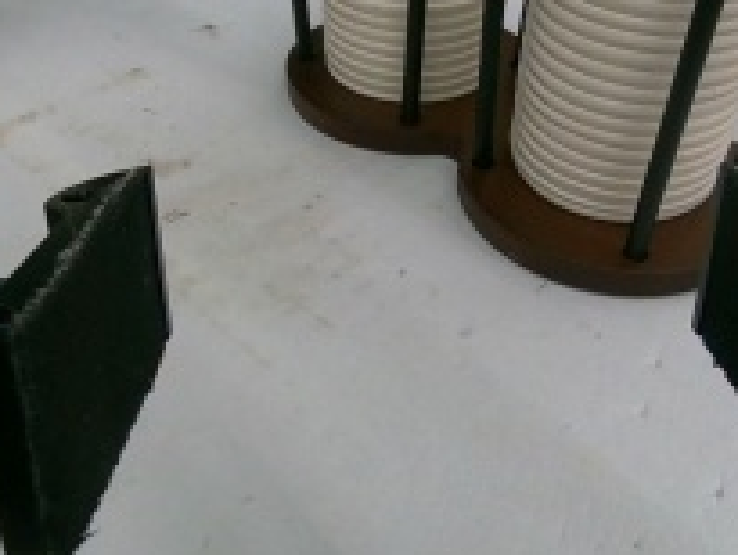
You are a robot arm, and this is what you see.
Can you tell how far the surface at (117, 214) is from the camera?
It's about 9.6cm away.
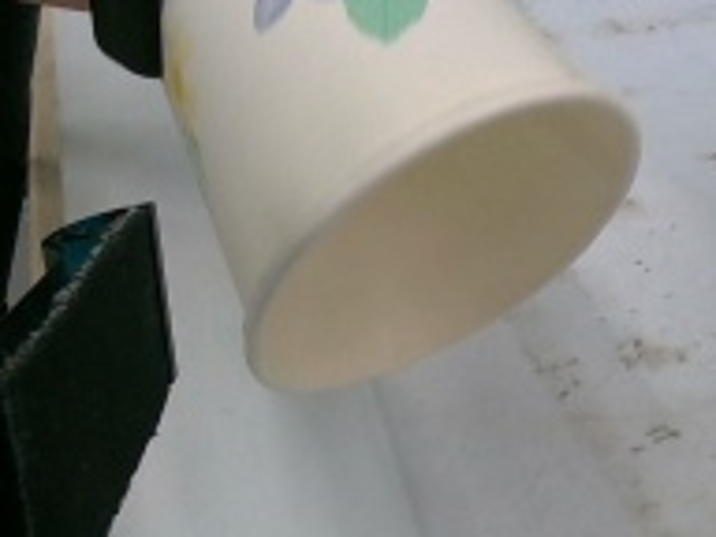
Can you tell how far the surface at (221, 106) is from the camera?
It's about 12.1cm away.
